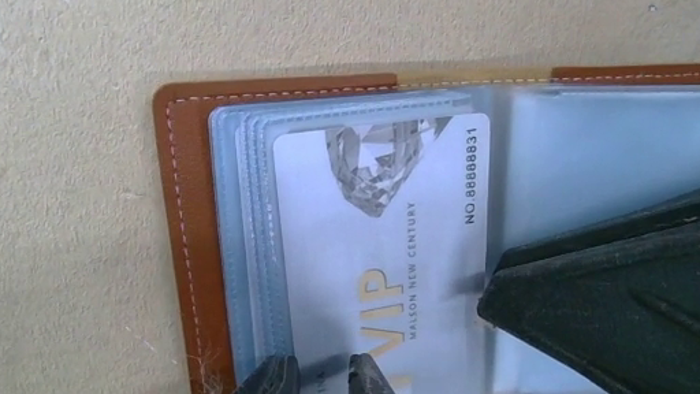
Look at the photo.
Question: If this photo were flipped top to bottom, which half would the leather seen at (178, 207) appear in, right or left? Format: JSON
Answer: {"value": "left"}

Question: Told to pick the object farther left in the photo, which should the robot choose: the white VIP credit card seen at (380, 248) or the leather seen at (178, 207)? Format: JSON
Answer: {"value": "the leather"}

